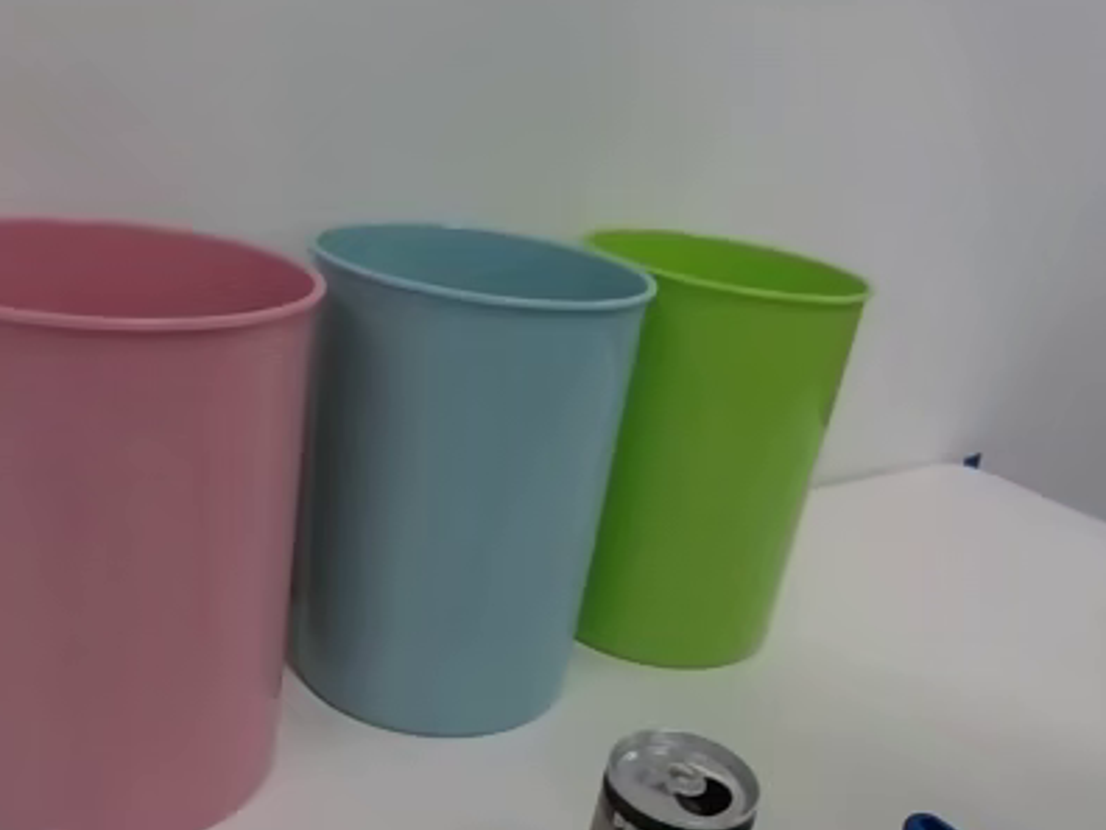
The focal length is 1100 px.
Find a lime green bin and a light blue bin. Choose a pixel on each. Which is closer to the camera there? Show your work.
Lime green bin: at (735, 384), depth ≈ 56.5 cm
Light blue bin: at (462, 434), depth ≈ 47.7 cm
Compare the depths: 47.7 < 56.5
Closer: light blue bin
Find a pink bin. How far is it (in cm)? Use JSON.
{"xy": [99, 490], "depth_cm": 37.2}
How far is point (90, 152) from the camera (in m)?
0.483
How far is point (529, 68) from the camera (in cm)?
58.9
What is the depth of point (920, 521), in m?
0.908
